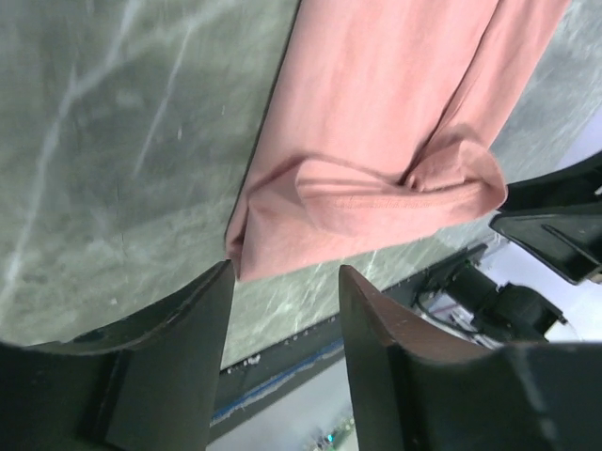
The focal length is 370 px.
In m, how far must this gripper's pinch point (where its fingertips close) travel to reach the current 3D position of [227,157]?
0.059

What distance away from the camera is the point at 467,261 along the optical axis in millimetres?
577

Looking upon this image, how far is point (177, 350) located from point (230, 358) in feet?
0.726

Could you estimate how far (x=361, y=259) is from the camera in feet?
1.105

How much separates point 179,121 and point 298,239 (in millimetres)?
93

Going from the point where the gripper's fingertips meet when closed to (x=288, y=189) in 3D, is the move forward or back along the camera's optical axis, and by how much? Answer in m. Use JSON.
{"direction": "forward", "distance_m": 0.027}

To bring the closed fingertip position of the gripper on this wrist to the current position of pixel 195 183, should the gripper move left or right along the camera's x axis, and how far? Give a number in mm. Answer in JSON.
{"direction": "left", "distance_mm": 41}

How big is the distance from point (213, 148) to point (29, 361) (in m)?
0.127

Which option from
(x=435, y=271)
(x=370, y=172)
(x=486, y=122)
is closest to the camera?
(x=370, y=172)

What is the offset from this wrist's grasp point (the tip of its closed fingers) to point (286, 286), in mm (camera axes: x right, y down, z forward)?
(-4, 26, 127)

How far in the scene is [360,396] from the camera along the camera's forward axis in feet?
0.316

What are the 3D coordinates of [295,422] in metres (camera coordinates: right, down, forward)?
(-0.006, 0.294, 0.552)

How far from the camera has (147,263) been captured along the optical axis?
0.571 feet

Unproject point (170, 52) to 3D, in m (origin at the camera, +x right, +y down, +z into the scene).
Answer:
(-0.044, -0.059, 0.123)

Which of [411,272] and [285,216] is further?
[411,272]

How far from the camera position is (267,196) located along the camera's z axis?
7.10 inches

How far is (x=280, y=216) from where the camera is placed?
191 millimetres

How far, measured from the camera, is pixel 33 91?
0.106 m

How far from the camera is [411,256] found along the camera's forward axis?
423 mm

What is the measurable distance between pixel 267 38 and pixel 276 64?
0.039 feet

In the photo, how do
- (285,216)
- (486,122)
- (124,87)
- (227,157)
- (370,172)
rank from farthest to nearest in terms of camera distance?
(486,122) > (370,172) > (285,216) > (227,157) > (124,87)

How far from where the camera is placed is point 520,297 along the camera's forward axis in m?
0.511

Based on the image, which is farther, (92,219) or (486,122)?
(486,122)

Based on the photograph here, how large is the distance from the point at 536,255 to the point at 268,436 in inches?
16.06

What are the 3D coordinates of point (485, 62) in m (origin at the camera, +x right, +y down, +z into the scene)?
(0.123, -0.109, 0.240)

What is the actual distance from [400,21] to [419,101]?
2.27 inches

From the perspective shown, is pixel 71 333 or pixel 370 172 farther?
pixel 370 172
